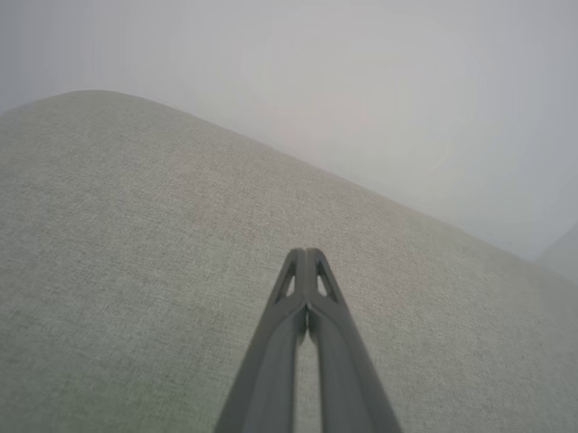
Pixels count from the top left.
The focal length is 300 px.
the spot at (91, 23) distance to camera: 51 cm
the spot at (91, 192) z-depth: 24 cm
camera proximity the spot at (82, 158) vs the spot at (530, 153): The spot at (82, 158)
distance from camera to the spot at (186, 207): 26 cm
